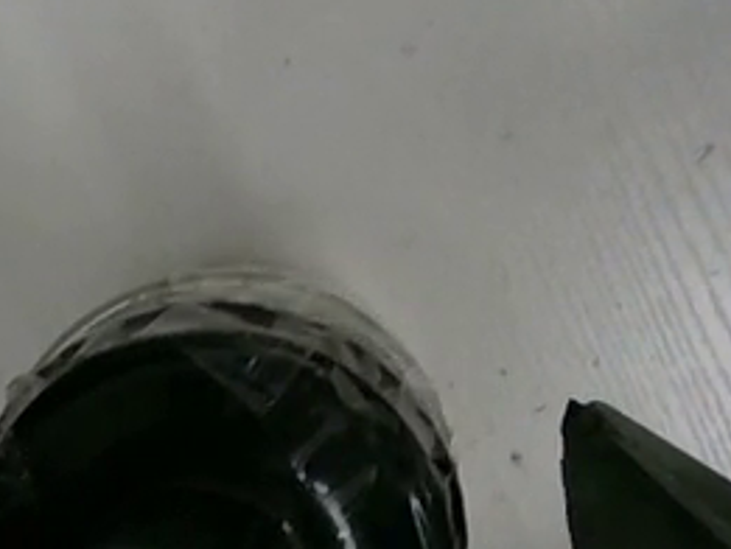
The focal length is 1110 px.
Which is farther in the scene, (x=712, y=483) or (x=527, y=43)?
(x=527, y=43)

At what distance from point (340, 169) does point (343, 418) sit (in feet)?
0.363

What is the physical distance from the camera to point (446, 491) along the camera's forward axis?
0.132 meters

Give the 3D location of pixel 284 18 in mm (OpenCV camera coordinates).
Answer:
(-17, -52, 225)

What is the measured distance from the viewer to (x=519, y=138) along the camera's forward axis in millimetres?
226

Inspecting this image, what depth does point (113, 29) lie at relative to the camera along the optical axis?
22.4 cm

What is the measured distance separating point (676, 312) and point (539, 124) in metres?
0.047

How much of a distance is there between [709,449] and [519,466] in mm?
39

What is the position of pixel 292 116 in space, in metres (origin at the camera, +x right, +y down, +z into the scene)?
(-0.015, -0.032, 0.225)

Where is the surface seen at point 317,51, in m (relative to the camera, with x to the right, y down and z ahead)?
(-0.010, -0.045, 0.225)

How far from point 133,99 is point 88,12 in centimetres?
2.0

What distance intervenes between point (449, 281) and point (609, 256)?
0.033m

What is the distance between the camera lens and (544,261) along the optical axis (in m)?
0.226

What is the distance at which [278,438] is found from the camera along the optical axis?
11.6 centimetres

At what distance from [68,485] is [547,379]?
0.433 feet

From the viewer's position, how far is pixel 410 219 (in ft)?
0.740

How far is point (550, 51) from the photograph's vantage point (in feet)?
0.741

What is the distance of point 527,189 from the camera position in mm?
226

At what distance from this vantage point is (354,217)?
225 millimetres

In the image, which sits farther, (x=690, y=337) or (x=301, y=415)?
(x=690, y=337)

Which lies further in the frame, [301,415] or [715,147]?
[715,147]
